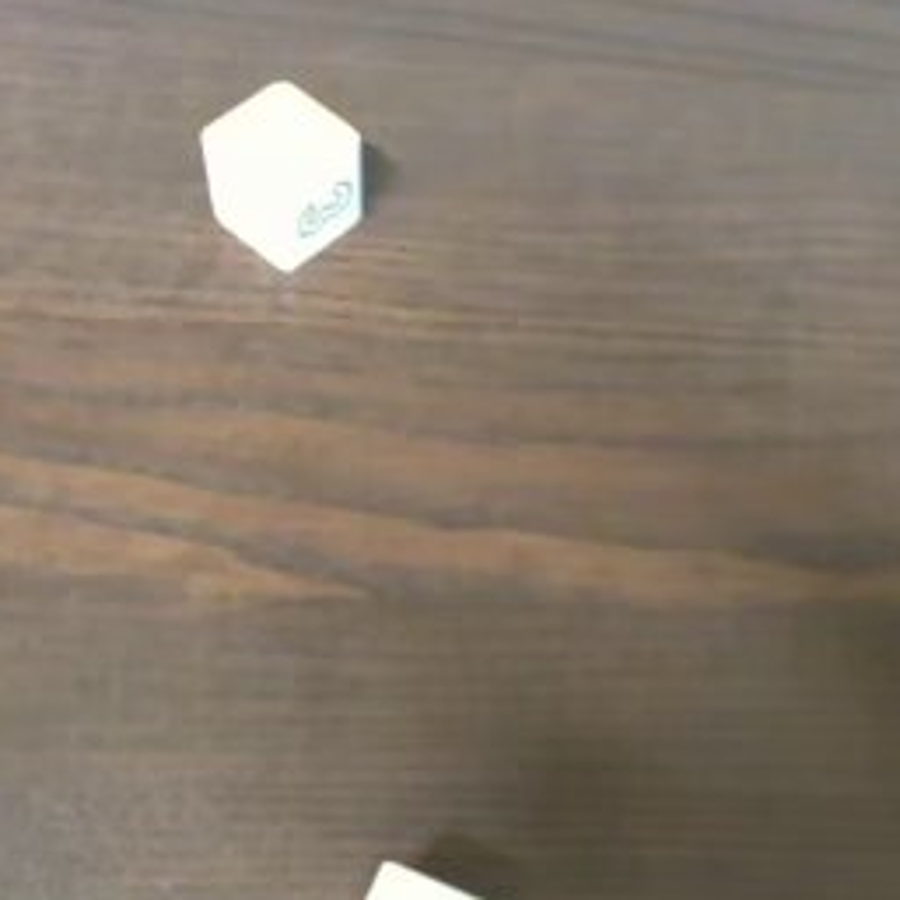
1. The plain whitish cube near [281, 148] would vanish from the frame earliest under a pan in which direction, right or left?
right
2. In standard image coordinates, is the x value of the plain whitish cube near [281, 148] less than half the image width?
yes
